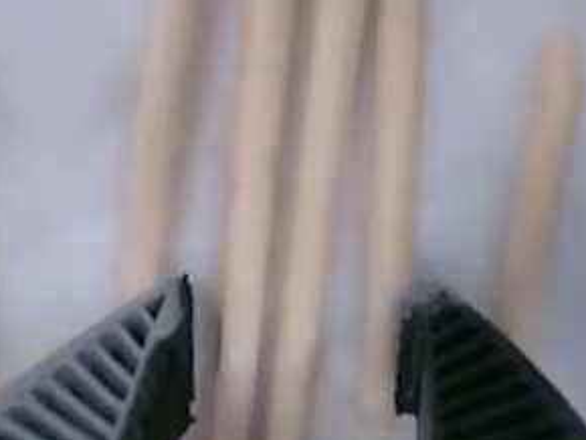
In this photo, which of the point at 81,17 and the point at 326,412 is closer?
the point at 81,17

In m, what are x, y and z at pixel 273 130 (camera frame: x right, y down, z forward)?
(-0.002, -0.011, 0.115)

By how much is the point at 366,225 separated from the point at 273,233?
0.013 meters

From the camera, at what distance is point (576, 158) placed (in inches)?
4.70

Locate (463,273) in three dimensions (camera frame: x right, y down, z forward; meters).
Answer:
(0.023, 0.007, 0.128)

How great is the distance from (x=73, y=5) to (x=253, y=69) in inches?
0.92

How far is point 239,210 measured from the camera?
12.0 cm

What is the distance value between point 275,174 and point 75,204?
0.028 metres

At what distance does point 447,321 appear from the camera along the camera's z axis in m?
0.118

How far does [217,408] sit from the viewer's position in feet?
0.440

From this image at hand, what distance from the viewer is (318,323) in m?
0.130

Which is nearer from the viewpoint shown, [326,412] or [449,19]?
[449,19]

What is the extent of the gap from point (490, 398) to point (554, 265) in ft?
0.101

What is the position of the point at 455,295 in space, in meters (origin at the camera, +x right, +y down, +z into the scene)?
(0.022, 0.010, 0.127)

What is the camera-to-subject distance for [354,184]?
121 mm

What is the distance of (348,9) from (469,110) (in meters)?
0.021

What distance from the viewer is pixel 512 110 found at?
0.381 feet

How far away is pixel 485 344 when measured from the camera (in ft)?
0.365

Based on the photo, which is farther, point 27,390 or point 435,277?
point 435,277

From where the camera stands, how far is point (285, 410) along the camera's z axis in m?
0.135
